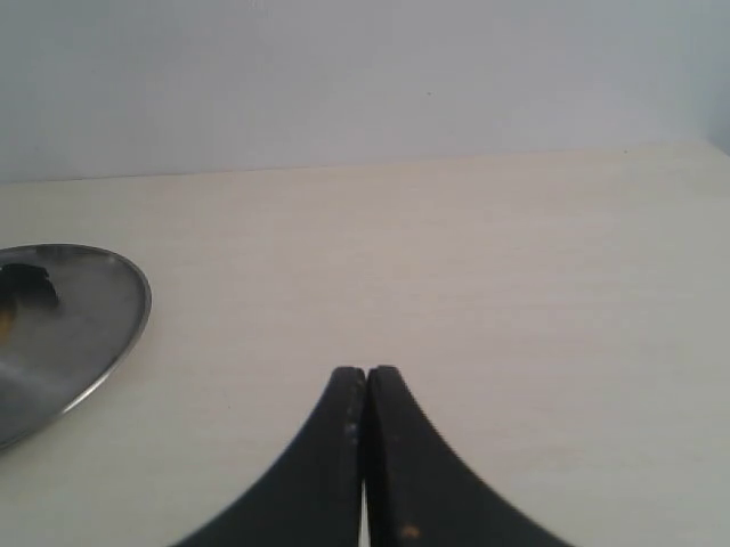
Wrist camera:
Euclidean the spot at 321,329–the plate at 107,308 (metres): 0.174
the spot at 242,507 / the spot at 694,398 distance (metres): 0.375
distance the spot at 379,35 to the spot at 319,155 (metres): 0.156
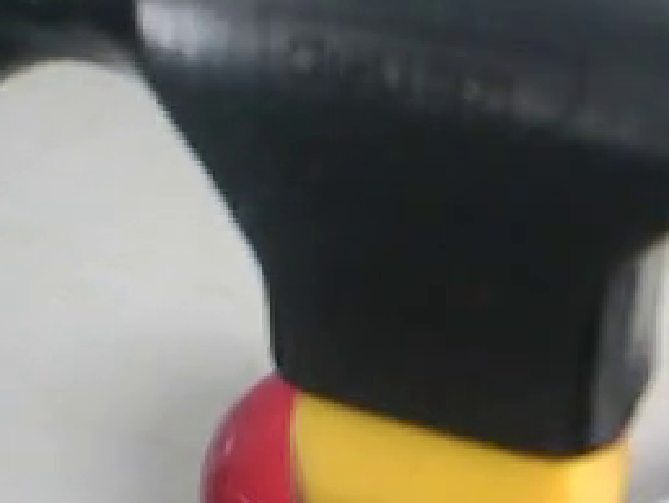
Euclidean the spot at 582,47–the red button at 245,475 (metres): 0.344
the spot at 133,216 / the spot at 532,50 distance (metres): 0.553
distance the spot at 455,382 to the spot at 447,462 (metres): 0.008
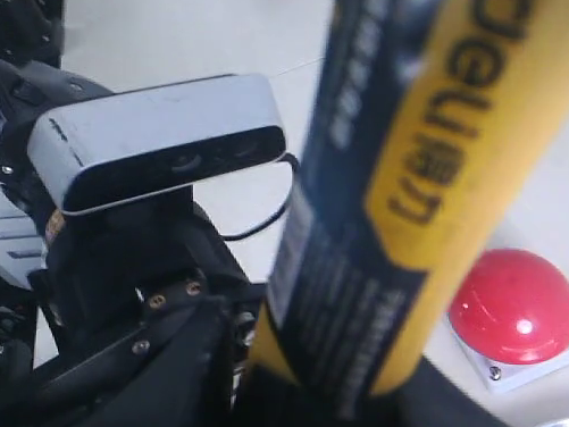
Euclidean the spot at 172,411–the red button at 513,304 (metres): 0.365
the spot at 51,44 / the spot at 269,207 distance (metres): 0.633
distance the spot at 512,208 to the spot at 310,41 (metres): 0.415
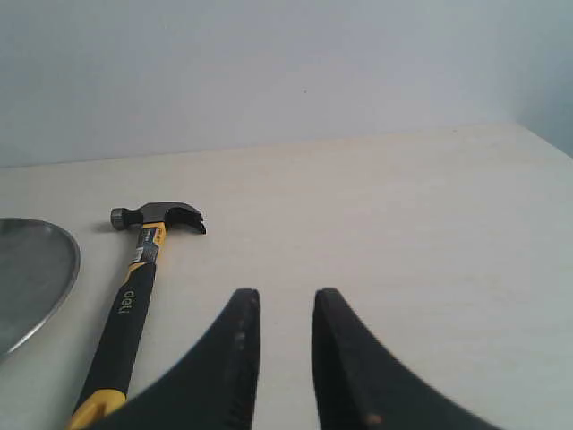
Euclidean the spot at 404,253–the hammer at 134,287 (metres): 0.258
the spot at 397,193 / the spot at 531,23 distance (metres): 0.329
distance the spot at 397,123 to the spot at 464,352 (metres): 0.429
